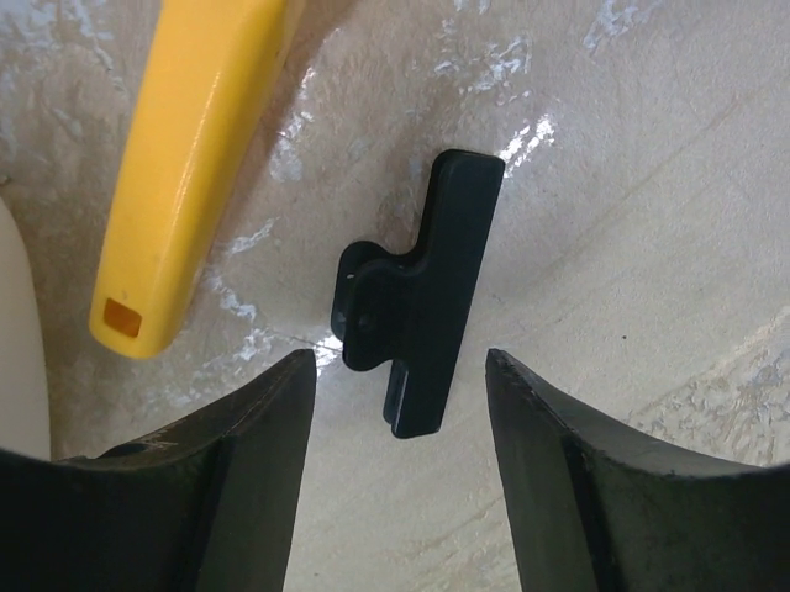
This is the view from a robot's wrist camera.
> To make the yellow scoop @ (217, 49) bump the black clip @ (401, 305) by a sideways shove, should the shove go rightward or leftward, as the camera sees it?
rightward
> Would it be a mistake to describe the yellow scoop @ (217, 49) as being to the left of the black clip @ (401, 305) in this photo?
no
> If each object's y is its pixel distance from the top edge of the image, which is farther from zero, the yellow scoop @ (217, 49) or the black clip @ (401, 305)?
the black clip
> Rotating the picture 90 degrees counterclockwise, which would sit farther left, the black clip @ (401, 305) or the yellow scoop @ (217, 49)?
the yellow scoop
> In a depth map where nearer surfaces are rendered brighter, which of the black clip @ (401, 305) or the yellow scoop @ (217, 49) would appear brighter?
the yellow scoop
